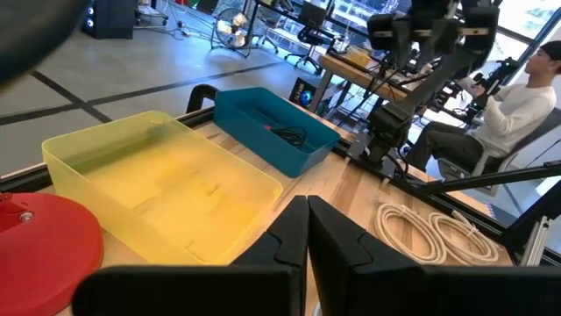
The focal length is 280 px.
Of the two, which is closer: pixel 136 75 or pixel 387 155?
pixel 387 155

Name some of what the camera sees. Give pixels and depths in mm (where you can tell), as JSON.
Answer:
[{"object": "table", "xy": [338, 200], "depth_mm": 567}, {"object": "seated person", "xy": [517, 97]}]

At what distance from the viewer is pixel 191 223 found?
0.39 metres

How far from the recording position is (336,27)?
382.6cm

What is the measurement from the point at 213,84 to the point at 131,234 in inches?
111.13

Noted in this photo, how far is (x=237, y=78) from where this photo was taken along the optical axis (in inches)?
130.47

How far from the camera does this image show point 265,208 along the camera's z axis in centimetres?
41.3

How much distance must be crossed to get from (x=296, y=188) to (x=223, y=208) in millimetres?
166

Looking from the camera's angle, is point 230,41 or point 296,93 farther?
point 230,41

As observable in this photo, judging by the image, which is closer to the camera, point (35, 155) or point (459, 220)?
point (459, 220)

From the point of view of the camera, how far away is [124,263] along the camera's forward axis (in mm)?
311

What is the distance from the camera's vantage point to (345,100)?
3174 mm

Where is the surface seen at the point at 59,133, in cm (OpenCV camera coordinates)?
(-129.2, -15.6, 162.4)

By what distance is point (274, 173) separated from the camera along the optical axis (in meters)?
0.56

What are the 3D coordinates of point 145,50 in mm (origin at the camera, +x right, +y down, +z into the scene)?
(-1505, -1215, 3107)

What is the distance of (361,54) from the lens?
201.5 cm

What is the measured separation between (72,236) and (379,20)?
0.53 metres

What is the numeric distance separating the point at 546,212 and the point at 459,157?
1596mm
